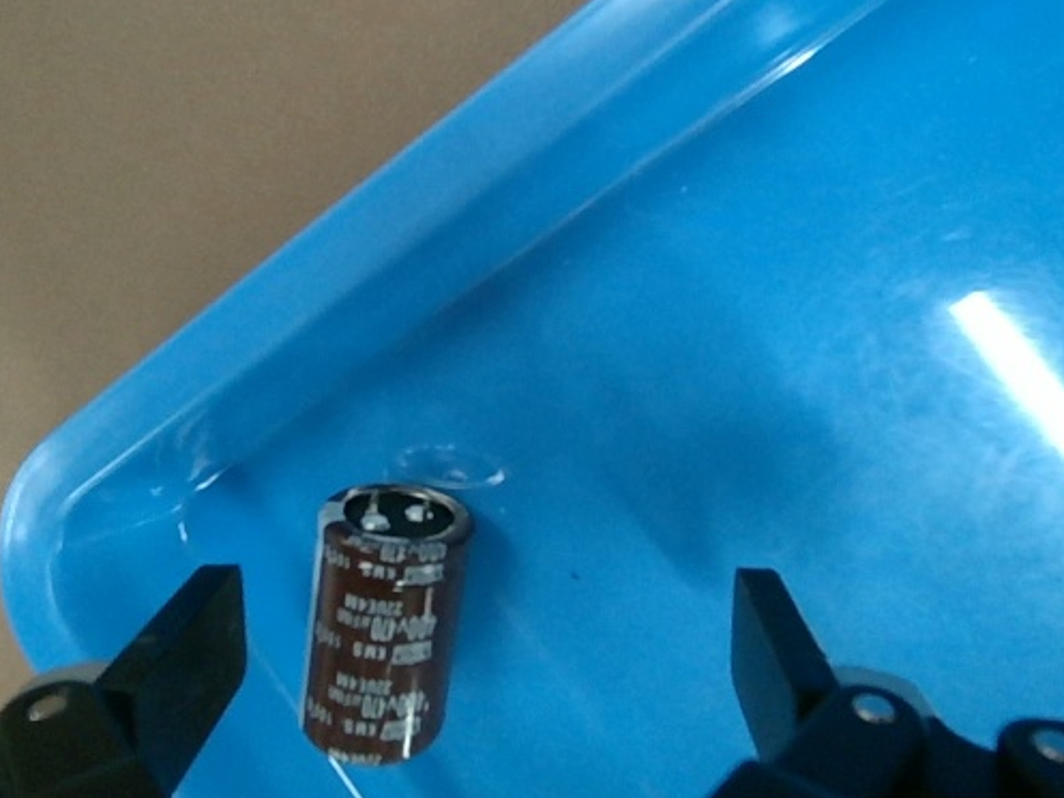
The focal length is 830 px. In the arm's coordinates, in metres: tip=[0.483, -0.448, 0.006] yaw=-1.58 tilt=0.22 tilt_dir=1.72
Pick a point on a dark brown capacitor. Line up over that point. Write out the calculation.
Dark brown capacitor: at (391, 625)
Going straight down, the gripper lands at: (504, 586)
Gap right in the picture ~ -0.014 m
Gap up in the picture ~ 0.004 m
Picture right, in the arm's axes = (cos(yaw), sin(yaw)) = (cos(-1.58), sin(-1.58)) = (-0.009, -1.000)
Picture up, in the arm's axes = (-sin(yaw), cos(yaw)) = (1.000, -0.009)
Move = gap right * picture right + gap up * picture up = -0.014 * (-0.009, -1.000) + 0.004 * (1.000, -0.009) = (0.004, 0.014) m
Goal = tip + move = (0.483, -0.448) + (0.004, 0.014) = (0.487, -0.434) m
Distance to move = sqrt(0.004**2 + 0.014**2) = 0.015 m
Already lined up (within 0.02 m)? 0.015 < 0.02, so yes
